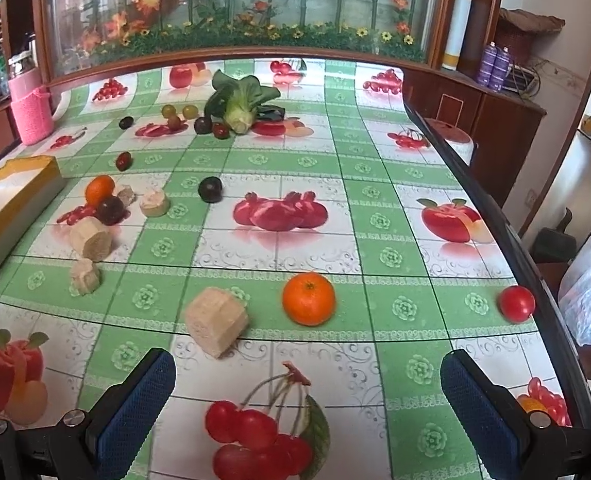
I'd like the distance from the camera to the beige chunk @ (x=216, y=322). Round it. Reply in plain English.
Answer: The beige chunk @ (x=216, y=322) sits about 17 cm away.
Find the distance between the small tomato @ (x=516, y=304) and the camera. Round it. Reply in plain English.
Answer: I'd say 20 cm.
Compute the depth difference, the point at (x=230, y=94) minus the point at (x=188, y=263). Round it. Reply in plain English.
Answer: Something like 17 cm.
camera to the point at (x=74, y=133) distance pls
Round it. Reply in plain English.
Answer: Approximately 45 cm.
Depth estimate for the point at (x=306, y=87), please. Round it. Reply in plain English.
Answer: 55 cm.
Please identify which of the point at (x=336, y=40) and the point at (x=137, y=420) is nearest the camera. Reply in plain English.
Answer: The nearer one is the point at (x=137, y=420).
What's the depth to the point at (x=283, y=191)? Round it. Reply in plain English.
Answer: I'd say 32 cm.
